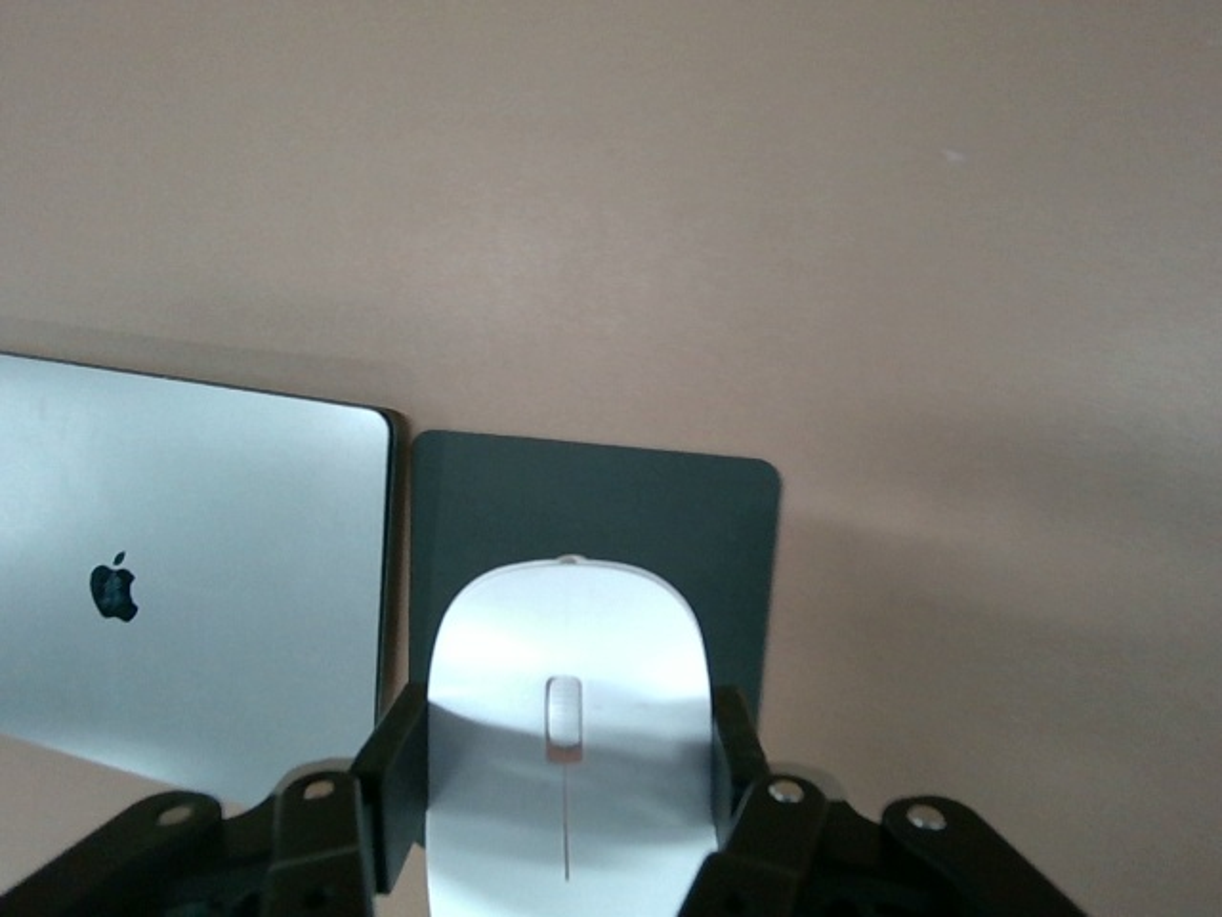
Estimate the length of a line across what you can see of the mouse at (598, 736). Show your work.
Actual span ≈ 5.3 cm
Edges: (428, 736), (711, 736)
Span in the image = 711 − 428 = 283 px
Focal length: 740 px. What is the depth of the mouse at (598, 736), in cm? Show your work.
Depth = focal length × actual span ÷ span in the image = 740 × 5.3 ÷ 283 = 13.9 cm
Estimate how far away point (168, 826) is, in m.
0.103
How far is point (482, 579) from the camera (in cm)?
14.2
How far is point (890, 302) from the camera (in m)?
0.276
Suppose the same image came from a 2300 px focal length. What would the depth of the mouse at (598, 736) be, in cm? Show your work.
Depth = focal length × actual span ÷ span in the image = 2300 × 5.3 ÷ 283 = 43.1 cm
